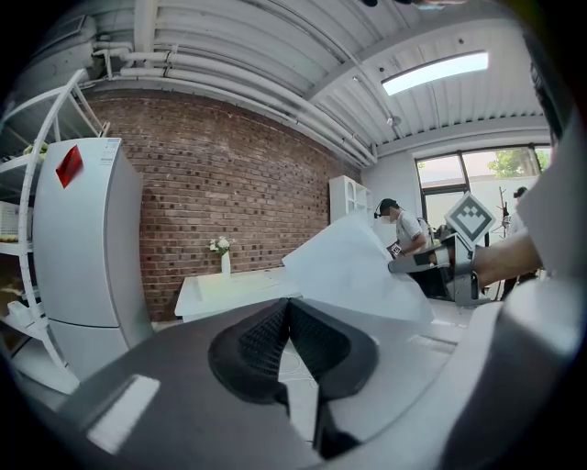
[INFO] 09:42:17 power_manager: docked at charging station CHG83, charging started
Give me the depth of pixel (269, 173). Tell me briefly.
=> Approximately 144.4 cm.
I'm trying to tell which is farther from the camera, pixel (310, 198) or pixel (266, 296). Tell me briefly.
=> The farther one is pixel (310, 198).
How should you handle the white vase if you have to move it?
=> Grip gently and keep it upright.
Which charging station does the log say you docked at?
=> The log says you docked at charging station CHG83.
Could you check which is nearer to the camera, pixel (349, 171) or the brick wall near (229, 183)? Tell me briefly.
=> It looks like the brick wall near (229, 183) is nearer.
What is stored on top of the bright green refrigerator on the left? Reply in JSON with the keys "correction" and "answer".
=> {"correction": "The refrigerator on the left is white or light grey, not bright green.", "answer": "Nothing can be clearly seen on top of it."}
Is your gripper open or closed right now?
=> Partly open, with the tips apart.
